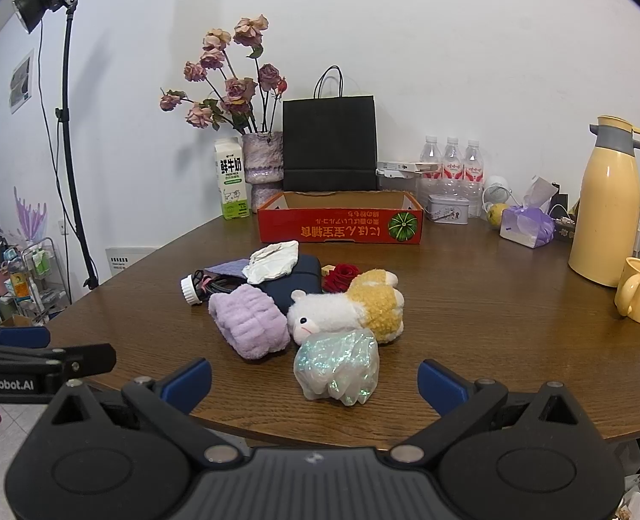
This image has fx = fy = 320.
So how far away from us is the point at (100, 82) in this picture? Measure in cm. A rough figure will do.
97
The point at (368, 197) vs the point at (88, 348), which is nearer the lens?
point at (88, 348)
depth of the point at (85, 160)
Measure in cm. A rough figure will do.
113
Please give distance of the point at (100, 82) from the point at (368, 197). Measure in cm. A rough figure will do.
126
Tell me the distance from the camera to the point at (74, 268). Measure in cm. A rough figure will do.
140
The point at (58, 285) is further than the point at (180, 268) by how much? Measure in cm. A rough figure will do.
91
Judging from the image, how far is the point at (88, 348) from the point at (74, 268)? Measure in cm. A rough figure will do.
178
